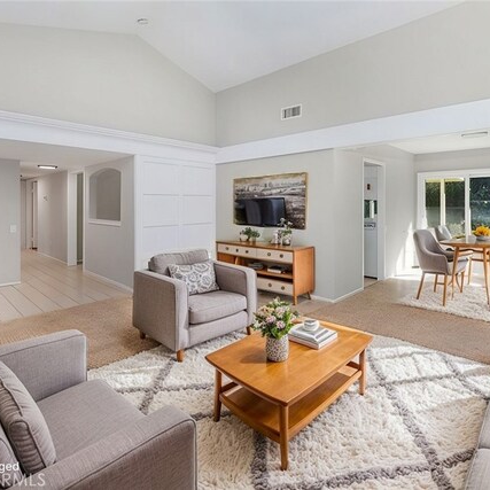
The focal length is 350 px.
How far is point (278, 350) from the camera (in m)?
2.15
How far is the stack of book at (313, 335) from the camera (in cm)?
242.4
